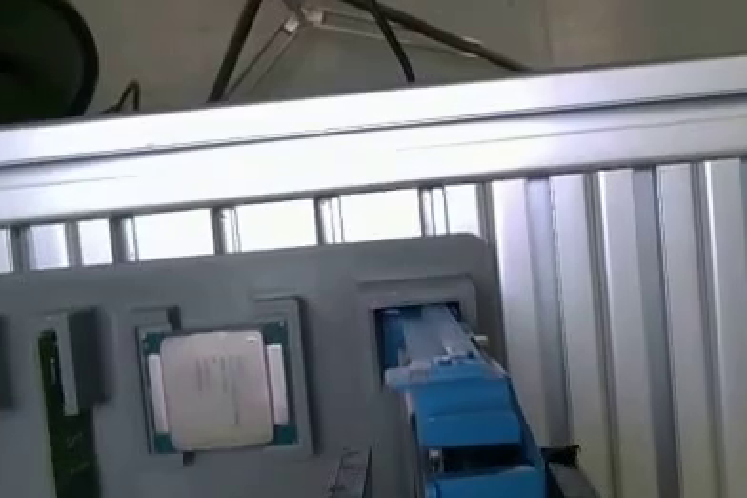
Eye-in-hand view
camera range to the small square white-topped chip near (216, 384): 26.5 cm
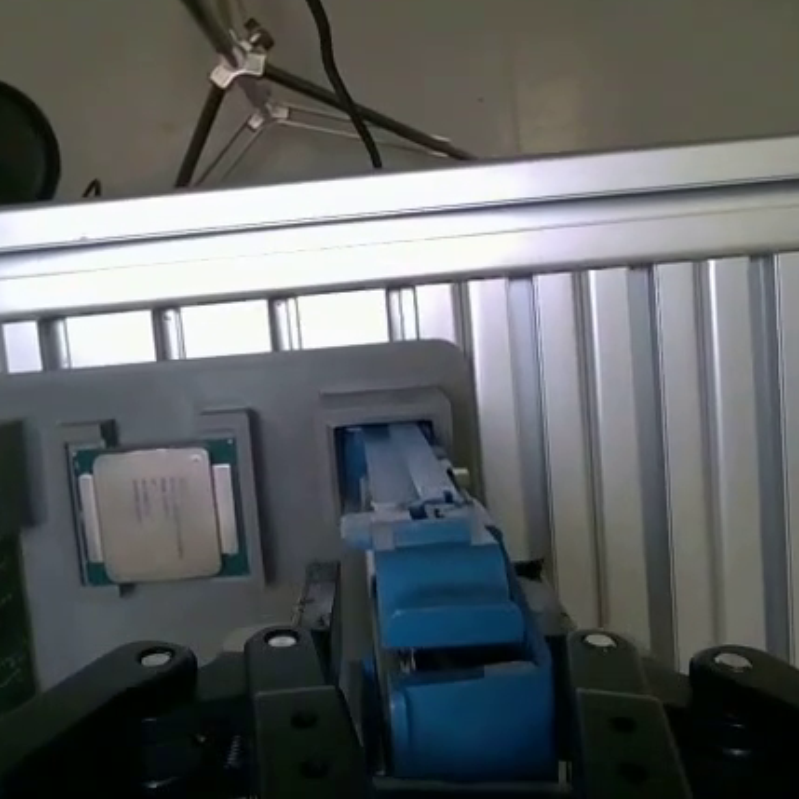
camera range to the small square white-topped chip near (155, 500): 22.9 cm
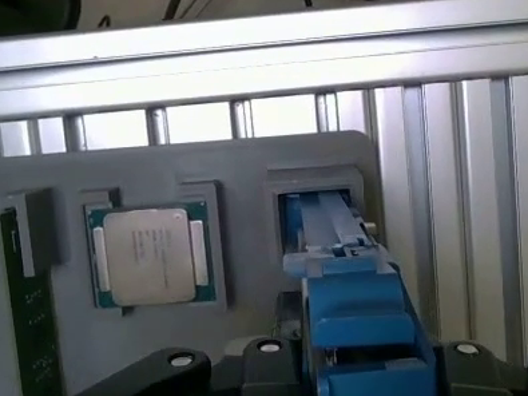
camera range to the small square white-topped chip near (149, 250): 22.8 cm
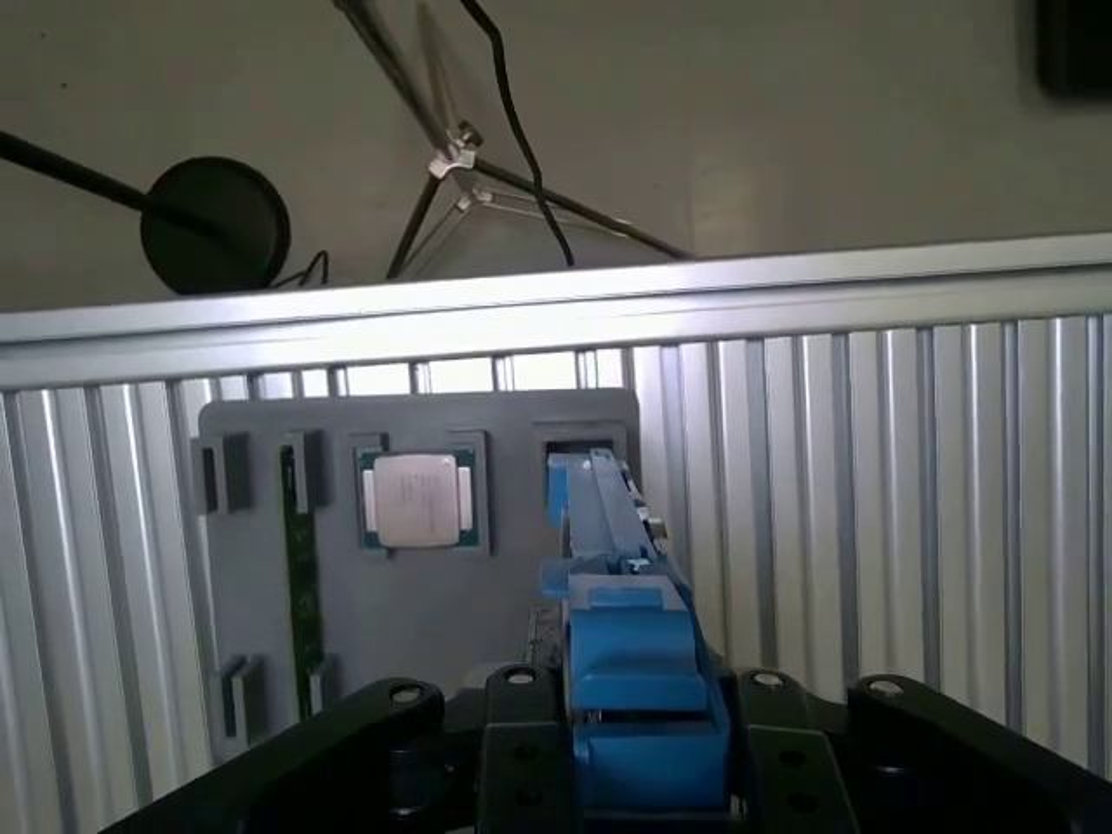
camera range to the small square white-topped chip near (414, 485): 30.8 cm
